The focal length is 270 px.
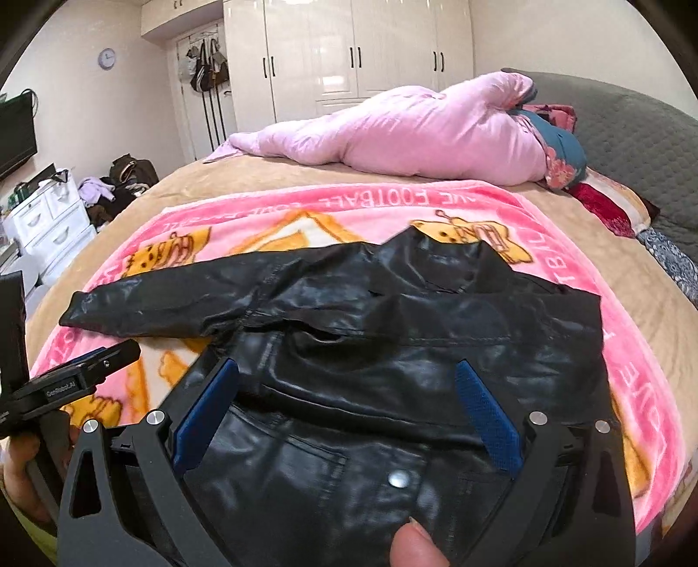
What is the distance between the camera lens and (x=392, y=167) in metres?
0.752

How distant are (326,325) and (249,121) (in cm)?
266.3

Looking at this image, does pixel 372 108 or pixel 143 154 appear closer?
pixel 372 108

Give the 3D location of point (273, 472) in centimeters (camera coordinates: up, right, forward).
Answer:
(-14.6, -5.8, 17.0)

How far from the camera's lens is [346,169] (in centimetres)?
86.6

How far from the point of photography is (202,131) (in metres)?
2.566

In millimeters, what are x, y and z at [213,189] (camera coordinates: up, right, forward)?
(343, -469, 822)

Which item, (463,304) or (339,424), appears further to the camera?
(463,304)

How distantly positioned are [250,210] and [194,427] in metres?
0.597

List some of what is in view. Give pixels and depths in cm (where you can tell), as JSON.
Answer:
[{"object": "pink cartoon blanket", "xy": [271, 218], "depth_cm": 52.4}, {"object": "pink quilt", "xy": [393, 135], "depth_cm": 66.8}, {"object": "floor", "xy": [30, 296]}, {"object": "grey padded headboard", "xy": [633, 135]}, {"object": "black leather jacket", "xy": [393, 332], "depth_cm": 25.8}, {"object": "metal snap", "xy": [399, 480], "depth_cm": 16.0}]

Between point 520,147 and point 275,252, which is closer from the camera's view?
point 275,252

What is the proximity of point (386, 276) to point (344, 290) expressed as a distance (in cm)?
5.6

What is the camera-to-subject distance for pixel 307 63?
1810 millimetres

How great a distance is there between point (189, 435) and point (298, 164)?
41.18 inches

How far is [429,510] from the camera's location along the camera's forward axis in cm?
13.6

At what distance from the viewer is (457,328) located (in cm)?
25.3

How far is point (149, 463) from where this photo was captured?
0.144 feet

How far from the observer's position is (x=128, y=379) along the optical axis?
243 millimetres
